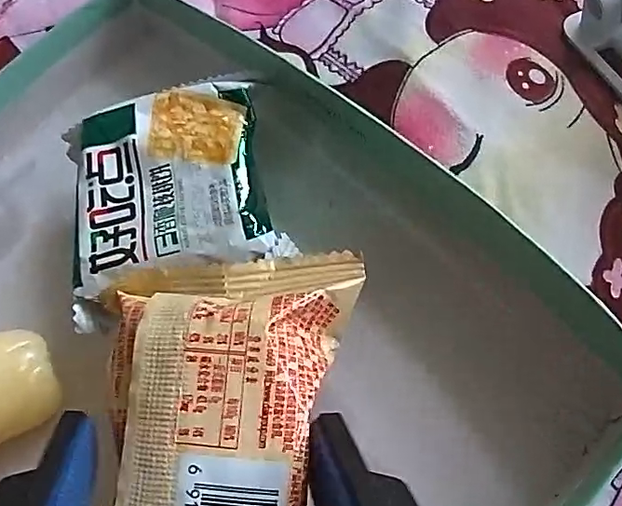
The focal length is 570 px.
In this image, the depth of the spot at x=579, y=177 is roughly 16 centimeters.
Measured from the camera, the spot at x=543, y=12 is 19 centimeters away.
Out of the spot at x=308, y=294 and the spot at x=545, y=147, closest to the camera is the spot at x=308, y=294.
